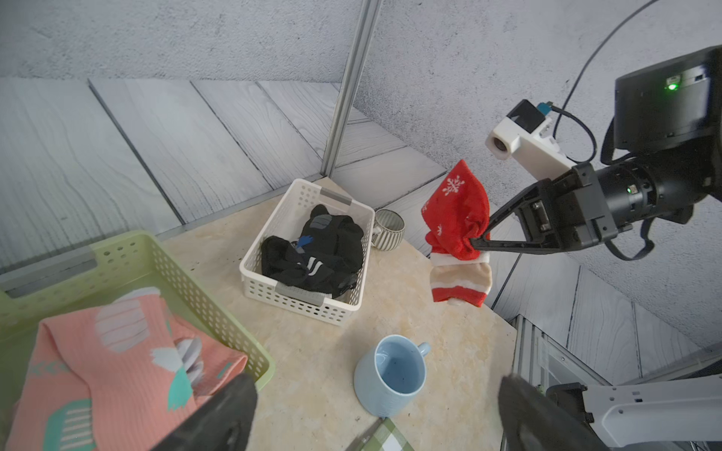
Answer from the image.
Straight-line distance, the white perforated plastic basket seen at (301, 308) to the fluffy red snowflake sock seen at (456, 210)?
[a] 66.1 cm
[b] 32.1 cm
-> b
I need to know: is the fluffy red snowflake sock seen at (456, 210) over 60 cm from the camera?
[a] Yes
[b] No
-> b
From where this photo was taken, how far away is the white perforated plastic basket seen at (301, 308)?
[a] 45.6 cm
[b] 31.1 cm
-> a
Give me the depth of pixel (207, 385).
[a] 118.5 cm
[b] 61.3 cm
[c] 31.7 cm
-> c
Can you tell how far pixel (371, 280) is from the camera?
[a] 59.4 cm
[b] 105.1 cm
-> a
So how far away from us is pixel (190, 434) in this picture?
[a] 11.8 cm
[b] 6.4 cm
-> b
